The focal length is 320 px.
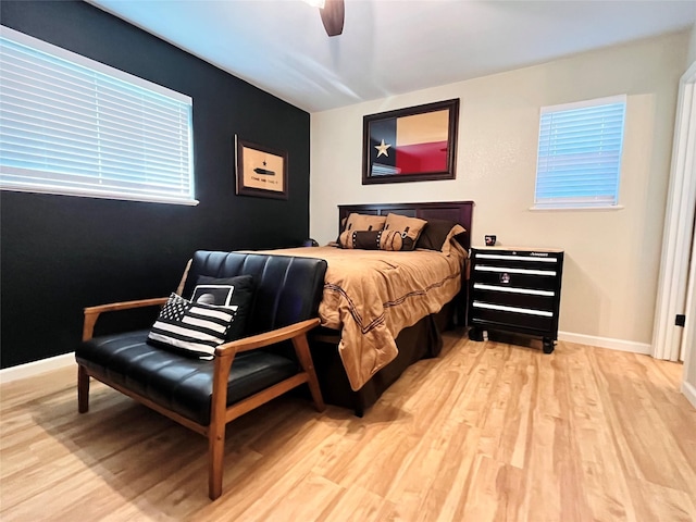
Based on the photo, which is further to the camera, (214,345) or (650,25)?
(650,25)

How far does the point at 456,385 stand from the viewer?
6.84 feet

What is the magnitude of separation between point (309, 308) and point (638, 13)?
303 cm

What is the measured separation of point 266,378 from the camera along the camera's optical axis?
1.40m

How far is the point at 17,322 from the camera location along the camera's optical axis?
6.76ft

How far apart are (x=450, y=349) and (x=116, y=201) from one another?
293 centimetres

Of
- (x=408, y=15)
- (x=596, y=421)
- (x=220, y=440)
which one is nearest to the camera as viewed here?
(x=220, y=440)

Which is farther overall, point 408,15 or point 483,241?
point 483,241

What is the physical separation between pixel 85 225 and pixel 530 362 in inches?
136

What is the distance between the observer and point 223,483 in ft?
4.11

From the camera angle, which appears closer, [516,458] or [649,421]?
[516,458]

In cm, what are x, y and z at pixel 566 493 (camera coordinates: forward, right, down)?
(122, 83, 88)

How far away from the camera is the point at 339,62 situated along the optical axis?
9.74 feet

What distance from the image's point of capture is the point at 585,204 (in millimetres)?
2855

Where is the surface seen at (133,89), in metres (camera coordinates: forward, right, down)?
(2.54, -1.70, -1.36)

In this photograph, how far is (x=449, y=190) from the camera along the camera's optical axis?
11.4 feet

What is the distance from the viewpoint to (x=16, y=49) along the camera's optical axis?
6.50ft

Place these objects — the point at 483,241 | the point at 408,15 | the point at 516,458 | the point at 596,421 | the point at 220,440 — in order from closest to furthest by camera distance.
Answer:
the point at 220,440
the point at 516,458
the point at 596,421
the point at 408,15
the point at 483,241

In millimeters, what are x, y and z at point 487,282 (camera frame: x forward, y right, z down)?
(2848, 1240, 188)

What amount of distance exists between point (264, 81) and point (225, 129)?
0.70 metres

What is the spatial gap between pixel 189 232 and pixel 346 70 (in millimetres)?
2156

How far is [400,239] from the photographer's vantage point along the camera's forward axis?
10.4ft

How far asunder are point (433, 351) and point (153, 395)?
192 cm
